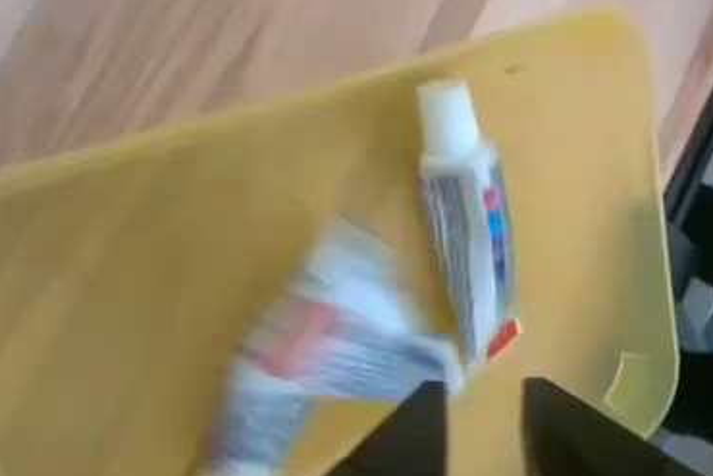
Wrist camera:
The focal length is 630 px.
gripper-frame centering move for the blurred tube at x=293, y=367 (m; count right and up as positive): -0.05, -0.03
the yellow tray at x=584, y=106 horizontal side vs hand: right
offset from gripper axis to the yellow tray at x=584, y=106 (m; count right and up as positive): 0.05, 0.04
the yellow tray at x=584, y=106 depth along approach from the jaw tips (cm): 16
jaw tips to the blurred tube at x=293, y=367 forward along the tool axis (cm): 7
